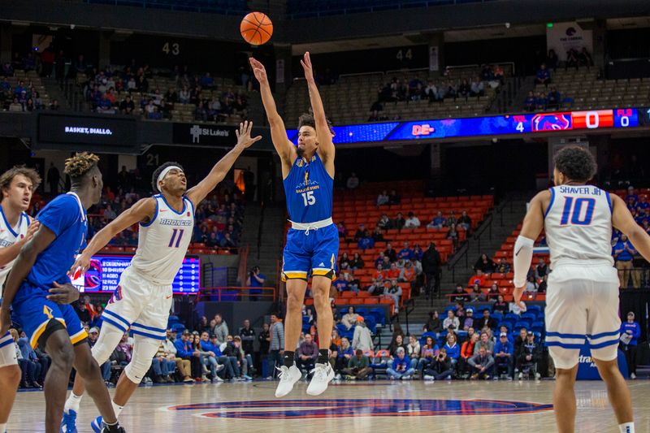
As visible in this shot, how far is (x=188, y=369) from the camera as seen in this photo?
22.7 metres

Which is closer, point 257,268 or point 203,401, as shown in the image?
point 203,401

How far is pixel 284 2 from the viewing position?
36.5 metres

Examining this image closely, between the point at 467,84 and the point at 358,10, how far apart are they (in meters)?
5.39

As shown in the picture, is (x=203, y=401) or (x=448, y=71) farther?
(x=448, y=71)

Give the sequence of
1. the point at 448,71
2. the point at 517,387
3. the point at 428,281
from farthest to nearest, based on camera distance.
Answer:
the point at 448,71 → the point at 428,281 → the point at 517,387

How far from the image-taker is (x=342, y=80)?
38000 millimetres

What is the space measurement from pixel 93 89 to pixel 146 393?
1804 centimetres

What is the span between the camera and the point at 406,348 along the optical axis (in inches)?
953

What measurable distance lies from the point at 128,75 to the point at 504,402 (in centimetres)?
2429

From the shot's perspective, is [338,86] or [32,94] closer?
[32,94]

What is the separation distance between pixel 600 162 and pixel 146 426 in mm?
25645

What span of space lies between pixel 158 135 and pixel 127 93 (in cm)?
298

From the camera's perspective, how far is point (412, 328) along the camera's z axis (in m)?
27.2

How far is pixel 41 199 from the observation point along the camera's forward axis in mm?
31969

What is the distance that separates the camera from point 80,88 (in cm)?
3328

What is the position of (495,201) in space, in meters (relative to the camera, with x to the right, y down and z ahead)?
(6.29, -0.54, 34.09)

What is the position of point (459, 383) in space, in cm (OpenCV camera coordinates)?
(305, 380, 2094)

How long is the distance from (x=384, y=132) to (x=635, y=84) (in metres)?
8.63

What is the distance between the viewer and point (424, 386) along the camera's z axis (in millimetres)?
20141

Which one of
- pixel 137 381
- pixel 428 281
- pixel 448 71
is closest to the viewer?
pixel 137 381

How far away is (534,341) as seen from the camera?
23016 millimetres

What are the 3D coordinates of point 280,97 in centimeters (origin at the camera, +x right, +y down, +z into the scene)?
(-178, -479, 3700)
